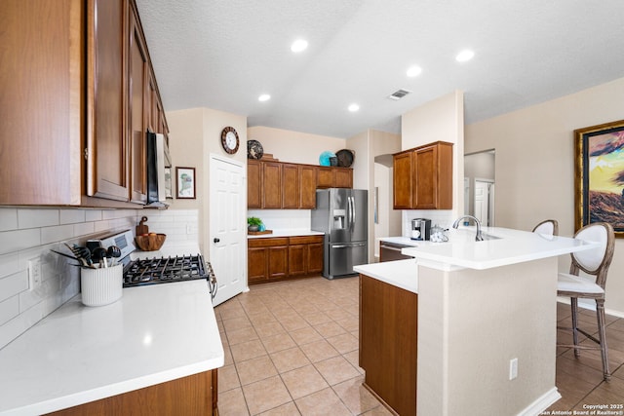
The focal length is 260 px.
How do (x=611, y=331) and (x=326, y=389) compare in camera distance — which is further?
(x=611, y=331)

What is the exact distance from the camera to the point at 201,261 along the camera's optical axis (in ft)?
6.55

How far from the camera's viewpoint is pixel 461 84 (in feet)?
10.2

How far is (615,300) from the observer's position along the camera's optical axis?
120 inches

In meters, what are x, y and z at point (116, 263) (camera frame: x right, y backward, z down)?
(-0.97, -1.28, 0.28)

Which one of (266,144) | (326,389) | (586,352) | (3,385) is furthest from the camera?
(266,144)

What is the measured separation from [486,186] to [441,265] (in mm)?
5870

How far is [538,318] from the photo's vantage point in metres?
1.61

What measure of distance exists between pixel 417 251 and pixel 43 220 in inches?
65.7

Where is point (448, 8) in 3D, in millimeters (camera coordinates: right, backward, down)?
(1019, -1916, -1497)

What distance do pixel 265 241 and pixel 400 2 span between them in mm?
3508

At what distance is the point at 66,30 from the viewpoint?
0.62 meters

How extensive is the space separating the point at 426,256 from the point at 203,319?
1.04m

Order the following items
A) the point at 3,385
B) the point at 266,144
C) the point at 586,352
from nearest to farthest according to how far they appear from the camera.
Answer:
1. the point at 3,385
2. the point at 586,352
3. the point at 266,144

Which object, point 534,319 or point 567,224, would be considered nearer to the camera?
point 534,319

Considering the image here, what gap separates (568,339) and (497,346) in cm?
194

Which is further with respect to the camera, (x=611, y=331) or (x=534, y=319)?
(x=611, y=331)

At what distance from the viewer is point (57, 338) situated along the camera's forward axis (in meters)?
0.88

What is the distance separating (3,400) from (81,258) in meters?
0.69

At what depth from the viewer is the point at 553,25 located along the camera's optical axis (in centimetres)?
212

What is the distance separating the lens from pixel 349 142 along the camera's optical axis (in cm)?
566

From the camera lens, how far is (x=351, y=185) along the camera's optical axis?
18.1 feet

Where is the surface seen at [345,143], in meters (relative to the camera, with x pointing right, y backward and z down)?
(0.76, -5.77, -1.45)
